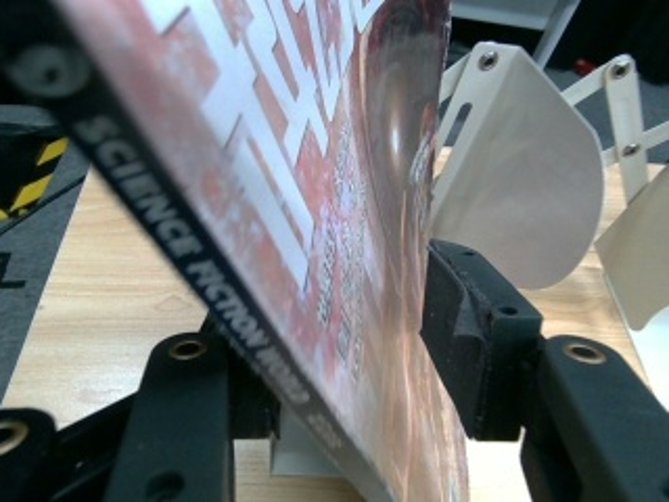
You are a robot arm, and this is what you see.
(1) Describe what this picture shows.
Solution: A black gripper holds a Science Fiction World magazine at a slant above a light wood-grain table, with a cream-coloured rack of rounded plates joined by riveted strips behind it.
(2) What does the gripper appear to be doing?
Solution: It appears to be holding a magazine over the table, perhaps to put it in or take it out of the rack behind.
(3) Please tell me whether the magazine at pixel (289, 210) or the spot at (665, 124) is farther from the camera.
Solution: The spot at (665, 124).
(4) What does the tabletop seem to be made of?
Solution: It seems to be made of light-coloured wood or a wood-look laminate.
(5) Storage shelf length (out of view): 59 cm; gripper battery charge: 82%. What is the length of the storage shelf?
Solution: The storage shelf is 59 cm long.
